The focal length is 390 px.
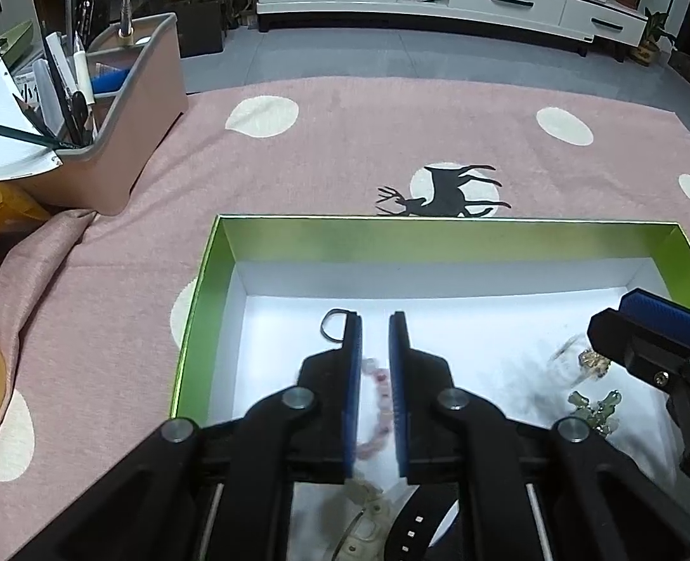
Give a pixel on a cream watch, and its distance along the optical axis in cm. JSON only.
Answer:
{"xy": [353, 538], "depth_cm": 12.7}

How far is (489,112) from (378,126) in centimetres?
12.5

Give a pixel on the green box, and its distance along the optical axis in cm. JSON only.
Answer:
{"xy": [436, 237], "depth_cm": 18.4}

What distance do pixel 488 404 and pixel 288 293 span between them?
6.40 inches

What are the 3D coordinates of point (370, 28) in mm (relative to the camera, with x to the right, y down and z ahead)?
(100, -1109, 1465)

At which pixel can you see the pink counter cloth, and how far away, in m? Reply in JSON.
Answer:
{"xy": [372, 138], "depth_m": 0.324}

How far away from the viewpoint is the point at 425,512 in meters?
0.13

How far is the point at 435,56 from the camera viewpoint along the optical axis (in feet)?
4.41

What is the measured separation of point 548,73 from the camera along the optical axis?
4.442 feet

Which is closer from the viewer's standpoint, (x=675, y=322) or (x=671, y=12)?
(x=675, y=322)

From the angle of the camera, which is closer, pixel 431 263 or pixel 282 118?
pixel 431 263

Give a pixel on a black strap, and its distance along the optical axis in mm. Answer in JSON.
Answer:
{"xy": [420, 531], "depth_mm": 124}

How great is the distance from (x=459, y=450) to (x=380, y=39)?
168.9 cm

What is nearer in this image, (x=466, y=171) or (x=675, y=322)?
(x=675, y=322)

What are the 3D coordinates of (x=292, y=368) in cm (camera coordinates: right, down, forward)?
(-2.9, 4.8, 20.8)

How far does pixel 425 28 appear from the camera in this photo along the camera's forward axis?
1463 millimetres

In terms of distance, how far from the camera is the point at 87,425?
0.592ft

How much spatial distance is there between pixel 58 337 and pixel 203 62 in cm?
142.7

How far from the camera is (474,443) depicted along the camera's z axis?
0.07 meters

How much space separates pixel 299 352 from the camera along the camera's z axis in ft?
0.70

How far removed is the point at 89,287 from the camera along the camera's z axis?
230 millimetres
